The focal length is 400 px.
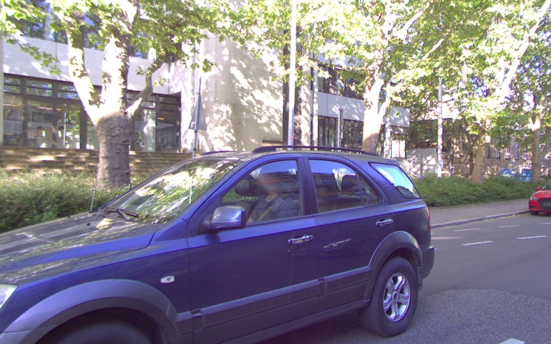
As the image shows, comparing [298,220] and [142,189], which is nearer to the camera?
[142,189]

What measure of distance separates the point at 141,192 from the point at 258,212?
3.25ft

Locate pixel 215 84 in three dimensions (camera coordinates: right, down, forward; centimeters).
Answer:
(-287, -403, 1910)

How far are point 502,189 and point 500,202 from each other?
140cm

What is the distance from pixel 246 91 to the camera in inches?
772

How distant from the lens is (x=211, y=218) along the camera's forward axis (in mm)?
4342

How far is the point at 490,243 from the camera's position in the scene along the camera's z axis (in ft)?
27.8

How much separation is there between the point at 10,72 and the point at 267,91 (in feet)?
37.9

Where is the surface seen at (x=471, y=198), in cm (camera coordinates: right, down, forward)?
(871, 113, 1766)

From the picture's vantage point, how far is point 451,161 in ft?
156

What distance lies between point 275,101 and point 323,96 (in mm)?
10070

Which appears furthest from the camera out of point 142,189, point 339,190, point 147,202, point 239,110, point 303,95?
point 303,95

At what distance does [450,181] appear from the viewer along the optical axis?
18.6 meters

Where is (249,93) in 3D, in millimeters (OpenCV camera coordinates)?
(-1289, -3726, 19696)

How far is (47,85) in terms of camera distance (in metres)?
19.1

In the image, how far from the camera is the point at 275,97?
20.7m

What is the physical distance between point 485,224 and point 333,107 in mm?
19471

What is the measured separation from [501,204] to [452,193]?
2.88m

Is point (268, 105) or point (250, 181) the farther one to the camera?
point (268, 105)

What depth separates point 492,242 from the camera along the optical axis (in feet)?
28.8

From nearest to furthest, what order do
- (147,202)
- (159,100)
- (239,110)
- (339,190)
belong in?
(147,202), (339,190), (239,110), (159,100)

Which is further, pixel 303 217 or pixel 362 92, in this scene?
pixel 362 92

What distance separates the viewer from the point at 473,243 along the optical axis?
8.58 metres
